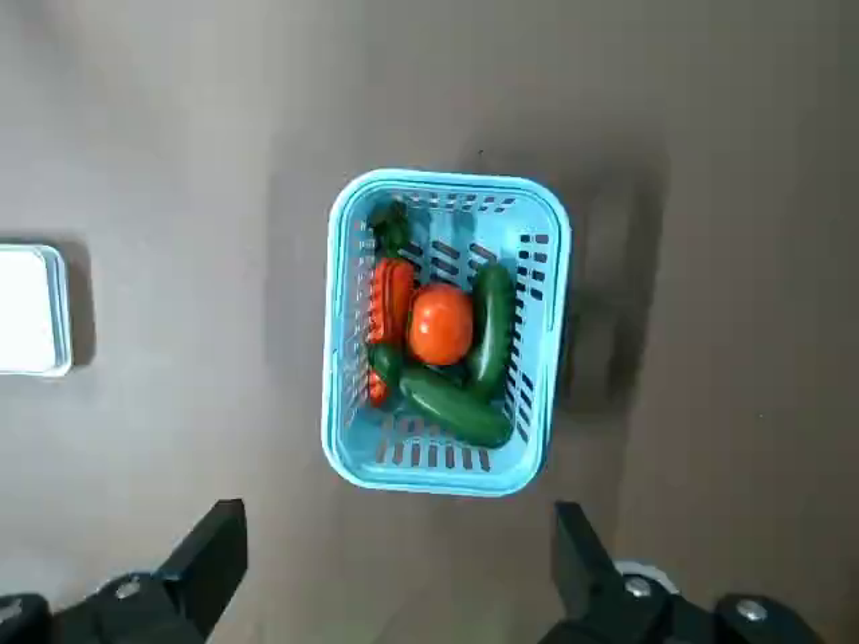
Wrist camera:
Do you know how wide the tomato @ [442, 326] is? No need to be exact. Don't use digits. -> Six centimetres
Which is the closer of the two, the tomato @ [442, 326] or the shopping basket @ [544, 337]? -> The shopping basket
